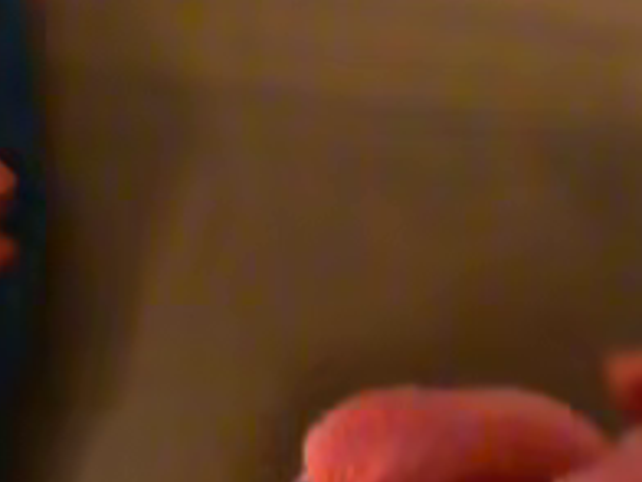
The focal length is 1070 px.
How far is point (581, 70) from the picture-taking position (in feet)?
1.458

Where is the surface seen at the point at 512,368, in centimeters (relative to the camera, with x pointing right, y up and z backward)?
(7.5, -4.9, -41.4)

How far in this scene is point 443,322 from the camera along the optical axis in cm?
41.9

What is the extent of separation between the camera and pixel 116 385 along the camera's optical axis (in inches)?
16.29

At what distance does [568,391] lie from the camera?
412 millimetres

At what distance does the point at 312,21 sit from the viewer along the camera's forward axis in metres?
0.451

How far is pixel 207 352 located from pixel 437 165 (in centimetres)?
11.8

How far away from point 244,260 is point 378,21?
0.118 meters

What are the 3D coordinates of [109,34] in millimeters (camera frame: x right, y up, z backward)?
(-89, 88, -450)

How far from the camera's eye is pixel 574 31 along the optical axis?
0.449m

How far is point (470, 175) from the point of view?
433 millimetres

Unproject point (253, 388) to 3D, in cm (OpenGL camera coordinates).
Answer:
(-2.5, -5.5, -41.3)

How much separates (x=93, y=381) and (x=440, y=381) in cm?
13.3

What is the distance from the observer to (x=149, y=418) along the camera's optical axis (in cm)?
41.1

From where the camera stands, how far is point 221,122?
440 mm

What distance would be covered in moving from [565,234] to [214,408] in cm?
15.4

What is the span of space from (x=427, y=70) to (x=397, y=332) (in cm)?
11.2
